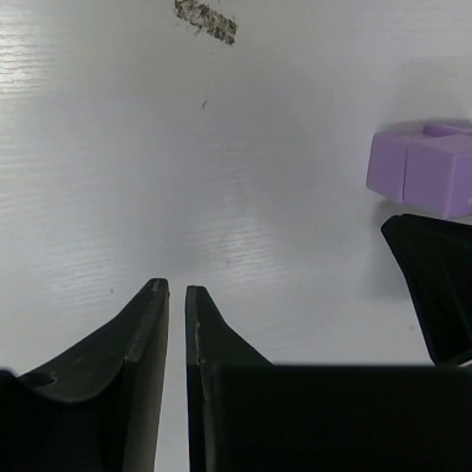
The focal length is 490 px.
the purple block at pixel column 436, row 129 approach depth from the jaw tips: 12.2 cm
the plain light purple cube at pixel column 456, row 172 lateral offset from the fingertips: Right 11.6 cm
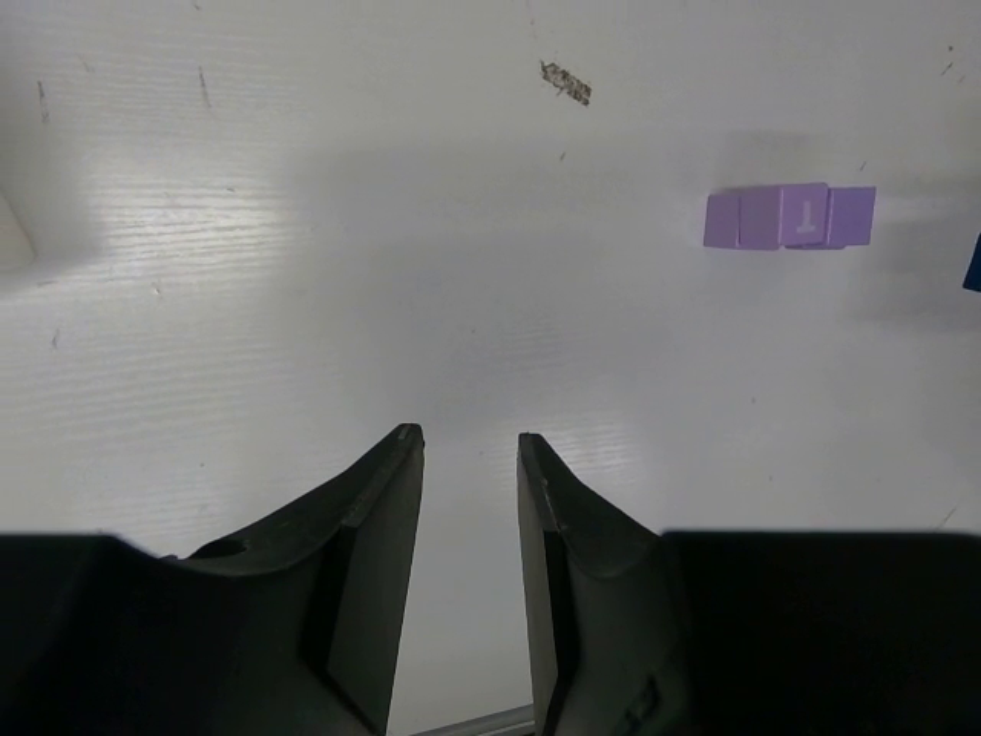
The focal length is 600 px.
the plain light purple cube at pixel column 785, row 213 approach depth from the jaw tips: 17.0 cm
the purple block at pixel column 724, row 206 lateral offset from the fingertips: Right 13.6 cm
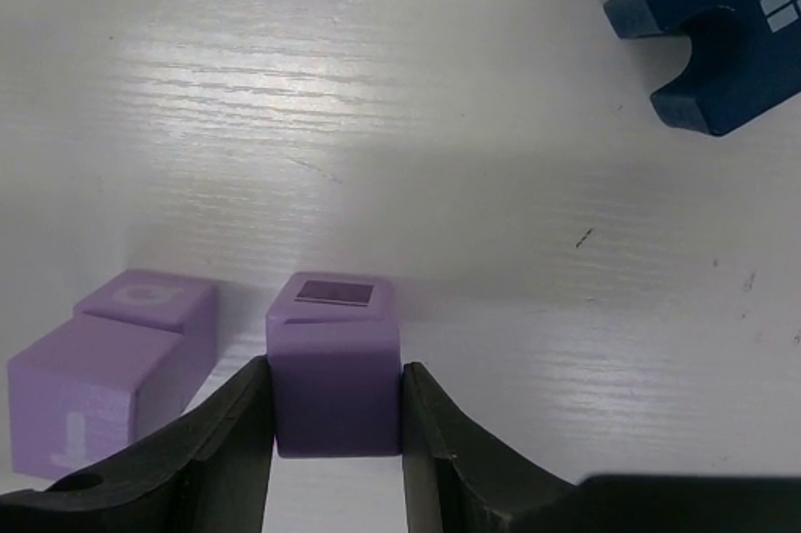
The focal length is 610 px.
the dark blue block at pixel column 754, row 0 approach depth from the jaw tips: 3.7 cm
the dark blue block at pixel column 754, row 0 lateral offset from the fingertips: Right 8.1 cm
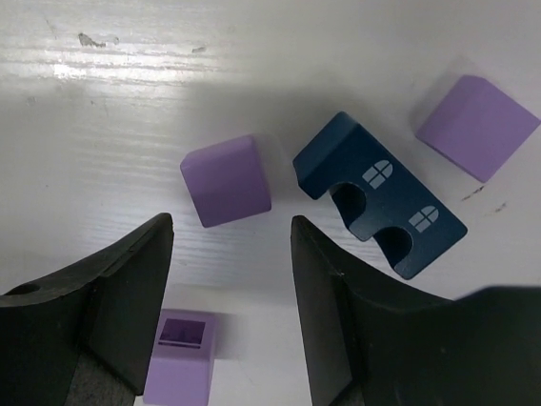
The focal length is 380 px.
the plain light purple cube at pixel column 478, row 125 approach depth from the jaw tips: 2.1 cm
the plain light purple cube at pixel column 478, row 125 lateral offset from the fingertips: Right 9.2 cm
